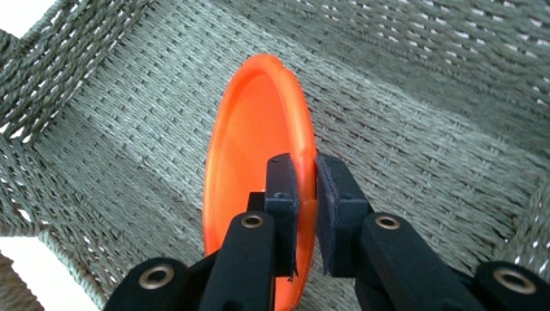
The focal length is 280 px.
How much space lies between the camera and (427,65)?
8.52 inches

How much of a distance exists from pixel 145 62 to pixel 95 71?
0.193ft

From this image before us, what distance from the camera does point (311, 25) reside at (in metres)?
0.25

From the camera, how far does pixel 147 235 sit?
0.758 ft

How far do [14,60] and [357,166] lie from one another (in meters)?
0.29

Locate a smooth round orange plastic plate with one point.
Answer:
[260,161]

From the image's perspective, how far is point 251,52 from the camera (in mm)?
257

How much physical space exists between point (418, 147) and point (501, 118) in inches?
2.31

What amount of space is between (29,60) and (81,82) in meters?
0.05

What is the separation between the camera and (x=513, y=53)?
0.17 metres

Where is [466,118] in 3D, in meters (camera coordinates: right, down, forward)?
(0.137, -0.026, 0.201)

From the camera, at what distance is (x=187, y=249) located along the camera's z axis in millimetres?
220

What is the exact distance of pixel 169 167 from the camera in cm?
24.4

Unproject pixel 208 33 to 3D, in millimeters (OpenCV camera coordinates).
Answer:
(-65, -120, 276)

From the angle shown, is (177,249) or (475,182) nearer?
(475,182)

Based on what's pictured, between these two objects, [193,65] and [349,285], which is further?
[193,65]

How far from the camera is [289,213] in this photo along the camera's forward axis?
76 mm

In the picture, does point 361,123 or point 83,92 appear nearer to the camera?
point 361,123
